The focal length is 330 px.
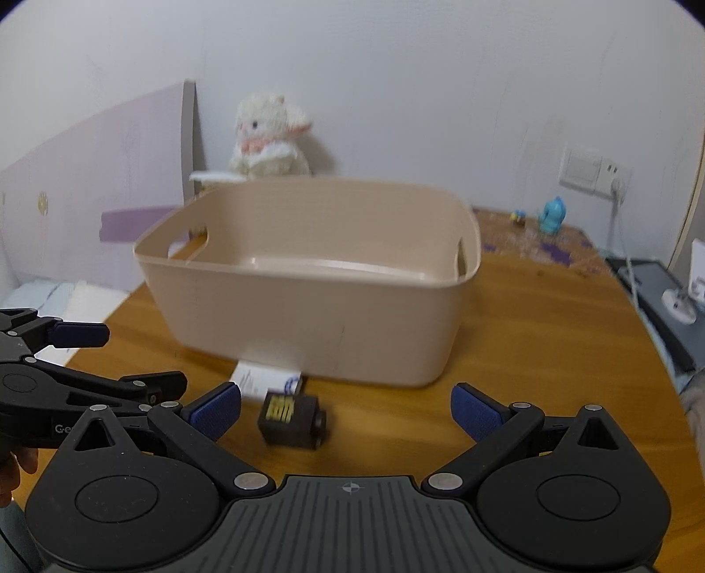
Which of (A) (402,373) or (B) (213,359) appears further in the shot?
(B) (213,359)

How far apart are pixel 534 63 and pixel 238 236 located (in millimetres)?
611

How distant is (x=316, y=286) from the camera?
0.673 ft

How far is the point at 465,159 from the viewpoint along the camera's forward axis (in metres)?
0.574

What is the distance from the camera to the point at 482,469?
0.203 feet

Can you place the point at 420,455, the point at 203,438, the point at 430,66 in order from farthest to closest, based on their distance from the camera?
the point at 430,66, the point at 420,455, the point at 203,438

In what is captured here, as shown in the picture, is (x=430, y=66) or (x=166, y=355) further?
(x=430, y=66)

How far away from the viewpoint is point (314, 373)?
27.3 cm

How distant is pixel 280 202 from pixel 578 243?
1.797ft

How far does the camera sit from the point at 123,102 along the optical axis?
549 mm

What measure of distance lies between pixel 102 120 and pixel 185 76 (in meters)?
0.283

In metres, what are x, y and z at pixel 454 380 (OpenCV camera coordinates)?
(0.094, 0.063, 0.288)

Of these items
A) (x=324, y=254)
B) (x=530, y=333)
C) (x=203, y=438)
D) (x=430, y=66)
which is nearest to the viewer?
(x=203, y=438)

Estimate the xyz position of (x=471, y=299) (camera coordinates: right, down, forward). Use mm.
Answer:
(144, -14, 382)

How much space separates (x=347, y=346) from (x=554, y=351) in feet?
0.772

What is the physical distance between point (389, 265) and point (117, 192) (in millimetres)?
742

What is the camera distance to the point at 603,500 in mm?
42

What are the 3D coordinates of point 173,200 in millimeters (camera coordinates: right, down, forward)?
(-406, -251, 641)

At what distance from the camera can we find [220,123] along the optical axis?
0.612m

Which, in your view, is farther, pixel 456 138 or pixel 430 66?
pixel 456 138

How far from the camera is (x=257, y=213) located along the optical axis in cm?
40.1

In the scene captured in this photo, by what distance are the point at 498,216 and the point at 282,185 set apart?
0.432 m

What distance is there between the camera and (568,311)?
364 millimetres
